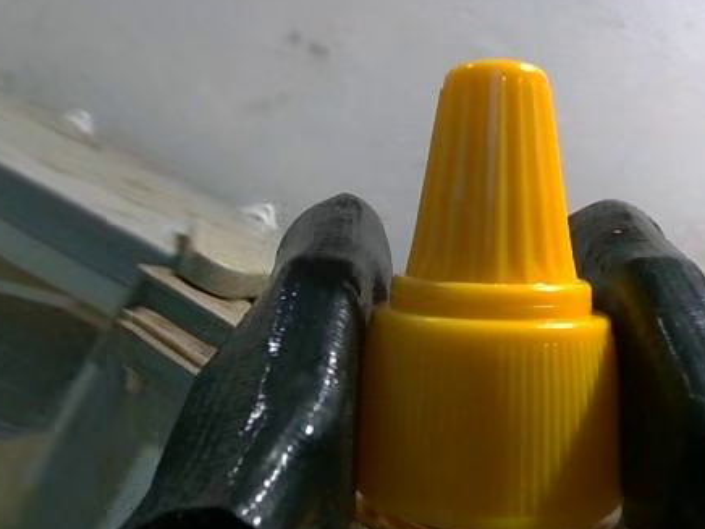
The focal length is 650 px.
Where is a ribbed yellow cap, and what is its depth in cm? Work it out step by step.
Location: (489, 345)
Edges: (372, 322), (608, 324)
Apparent size = √((608 − 372)² + (324 − 322)²) = 236 px
True size ≈ 2.5 cm
Distance from the camera = focal length × true size ÷ apparent size = 650 × 2.5 ÷ 236 = 6.9 cm
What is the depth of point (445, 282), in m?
0.07
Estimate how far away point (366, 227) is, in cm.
8.8
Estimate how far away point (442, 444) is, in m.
0.07
